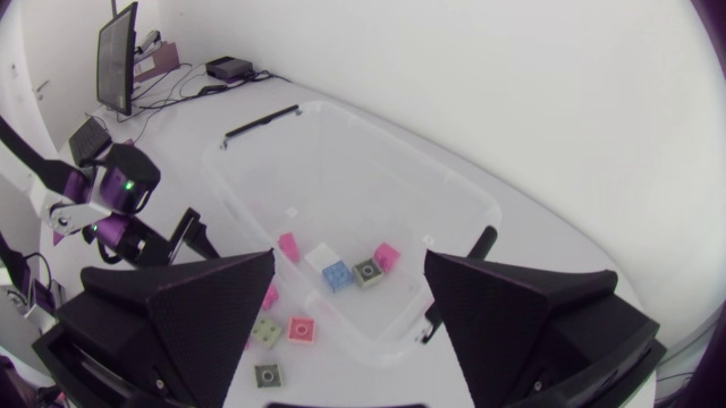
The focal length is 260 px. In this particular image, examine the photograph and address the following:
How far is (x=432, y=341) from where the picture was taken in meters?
0.286

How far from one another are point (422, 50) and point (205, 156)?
19.29 inches

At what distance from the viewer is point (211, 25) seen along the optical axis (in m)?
0.991

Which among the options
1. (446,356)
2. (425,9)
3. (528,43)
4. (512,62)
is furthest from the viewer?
(425,9)

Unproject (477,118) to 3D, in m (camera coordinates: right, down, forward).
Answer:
(0.274, -0.160, 0.508)

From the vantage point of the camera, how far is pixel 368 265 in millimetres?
348

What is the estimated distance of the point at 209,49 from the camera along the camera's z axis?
112.1 centimetres

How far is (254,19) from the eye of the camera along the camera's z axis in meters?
0.779

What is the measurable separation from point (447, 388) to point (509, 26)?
0.599 m

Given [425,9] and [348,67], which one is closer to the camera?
[425,9]

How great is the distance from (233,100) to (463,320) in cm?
85.1

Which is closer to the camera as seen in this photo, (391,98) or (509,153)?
(509,153)

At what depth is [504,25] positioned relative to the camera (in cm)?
35.5

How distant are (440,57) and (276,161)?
1.354 ft

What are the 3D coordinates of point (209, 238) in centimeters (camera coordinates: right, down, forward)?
(-23.7, 7.9, 37.6)

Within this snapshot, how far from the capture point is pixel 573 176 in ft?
1.325

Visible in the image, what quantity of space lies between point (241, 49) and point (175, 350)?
1202 millimetres

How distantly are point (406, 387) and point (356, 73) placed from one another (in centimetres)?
69.9

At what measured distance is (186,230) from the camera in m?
0.273

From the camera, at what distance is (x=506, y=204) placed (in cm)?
47.3

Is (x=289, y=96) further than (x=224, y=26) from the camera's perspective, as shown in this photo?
No

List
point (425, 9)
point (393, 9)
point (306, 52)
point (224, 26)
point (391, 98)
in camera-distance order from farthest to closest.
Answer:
1. point (224, 26)
2. point (306, 52)
3. point (391, 98)
4. point (393, 9)
5. point (425, 9)

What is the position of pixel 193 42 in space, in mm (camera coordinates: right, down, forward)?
(-1026, -958, 1224)
